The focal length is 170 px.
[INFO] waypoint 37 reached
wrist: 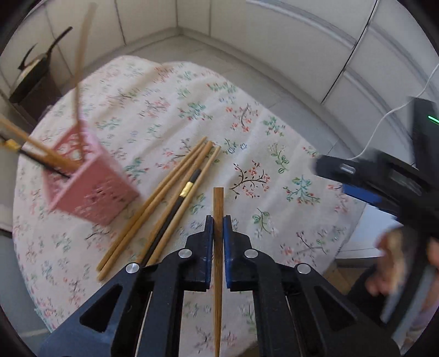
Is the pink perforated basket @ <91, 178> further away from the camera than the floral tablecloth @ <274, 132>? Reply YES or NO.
NO
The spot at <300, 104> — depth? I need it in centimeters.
65.6 cm
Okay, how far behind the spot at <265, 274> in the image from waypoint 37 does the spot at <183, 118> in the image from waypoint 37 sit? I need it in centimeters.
18.6 cm
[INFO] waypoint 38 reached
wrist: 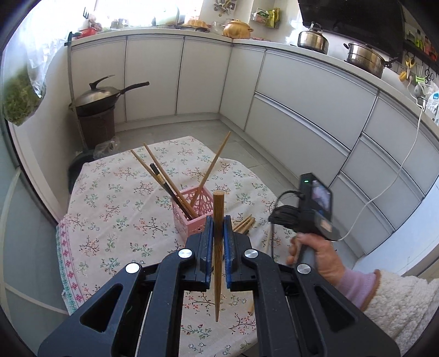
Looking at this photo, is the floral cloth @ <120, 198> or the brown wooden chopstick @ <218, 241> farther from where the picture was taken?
The floral cloth
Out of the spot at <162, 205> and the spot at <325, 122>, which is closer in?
The spot at <162, 205>
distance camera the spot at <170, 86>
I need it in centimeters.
108.0 cm
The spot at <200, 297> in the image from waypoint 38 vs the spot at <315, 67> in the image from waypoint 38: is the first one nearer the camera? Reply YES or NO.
YES
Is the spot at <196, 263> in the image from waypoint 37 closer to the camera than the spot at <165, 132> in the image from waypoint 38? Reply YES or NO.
YES
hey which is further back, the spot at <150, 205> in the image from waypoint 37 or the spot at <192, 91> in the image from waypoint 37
The spot at <192, 91> in the image from waypoint 37
